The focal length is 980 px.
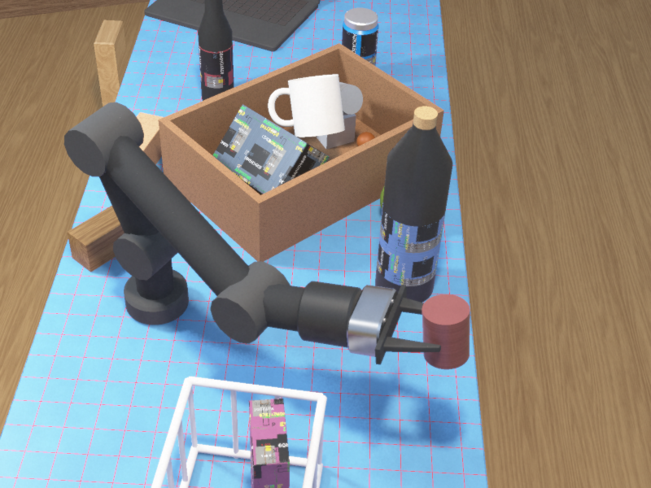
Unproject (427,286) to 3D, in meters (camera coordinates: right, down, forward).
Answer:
(0.148, 0.062, 1.423)

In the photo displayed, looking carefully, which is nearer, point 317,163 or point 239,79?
point 317,163

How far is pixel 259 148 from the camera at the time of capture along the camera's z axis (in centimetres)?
154.1

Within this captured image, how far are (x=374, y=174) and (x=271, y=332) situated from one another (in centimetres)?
33.3

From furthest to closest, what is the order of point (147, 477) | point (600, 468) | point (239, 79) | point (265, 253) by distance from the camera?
point (600, 468)
point (239, 79)
point (265, 253)
point (147, 477)

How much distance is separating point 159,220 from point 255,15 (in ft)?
3.021

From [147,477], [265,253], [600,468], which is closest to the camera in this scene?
[147,477]

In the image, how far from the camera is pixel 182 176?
156.9 cm

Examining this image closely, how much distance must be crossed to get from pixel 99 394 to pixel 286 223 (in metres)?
0.379

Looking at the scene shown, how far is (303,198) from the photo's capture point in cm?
147.0

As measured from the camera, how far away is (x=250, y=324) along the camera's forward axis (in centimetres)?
114.2

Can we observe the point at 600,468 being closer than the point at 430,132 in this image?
No

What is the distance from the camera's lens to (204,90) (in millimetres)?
1775

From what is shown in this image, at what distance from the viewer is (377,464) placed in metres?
1.228

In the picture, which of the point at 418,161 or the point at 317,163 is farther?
the point at 317,163

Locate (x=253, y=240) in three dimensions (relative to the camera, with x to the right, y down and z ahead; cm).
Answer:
(-10.8, -0.5, 147.0)

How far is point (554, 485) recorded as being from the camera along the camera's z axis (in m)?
2.308

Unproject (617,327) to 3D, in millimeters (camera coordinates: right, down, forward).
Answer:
(802, 229, 2692)

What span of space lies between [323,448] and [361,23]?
2.708ft

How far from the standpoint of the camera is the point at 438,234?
1360 mm

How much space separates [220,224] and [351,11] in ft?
1.655

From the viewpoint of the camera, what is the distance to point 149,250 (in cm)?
129.5

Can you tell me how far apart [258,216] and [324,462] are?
383mm
